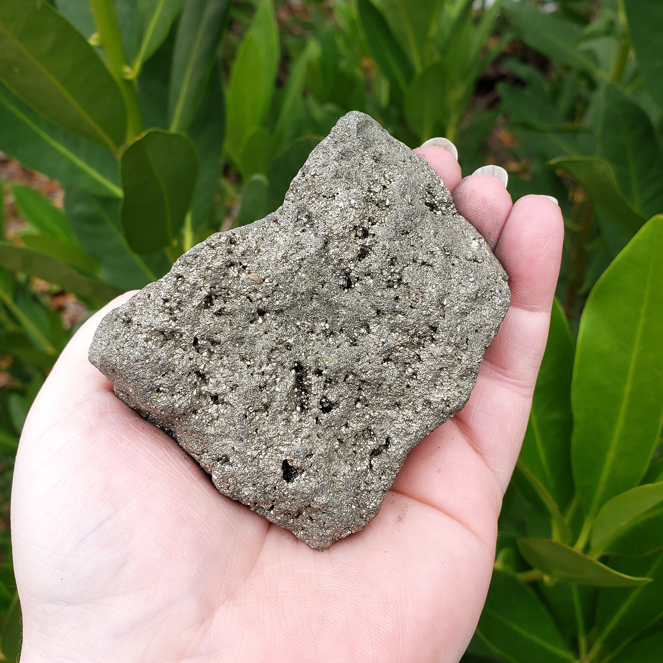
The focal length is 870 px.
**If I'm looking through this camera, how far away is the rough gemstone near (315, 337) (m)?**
0.180 metres

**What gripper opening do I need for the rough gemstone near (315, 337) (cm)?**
7.5 centimetres

